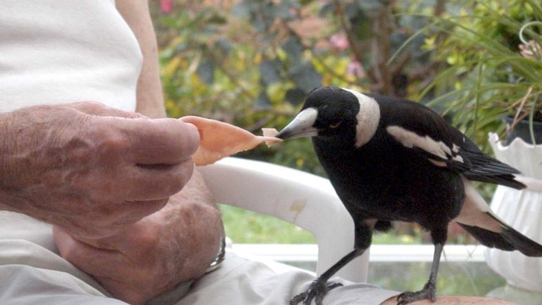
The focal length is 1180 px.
The camera's distance to the white plastic chair at (291, 206) comes out to one hundred sixty-seven centimetres.
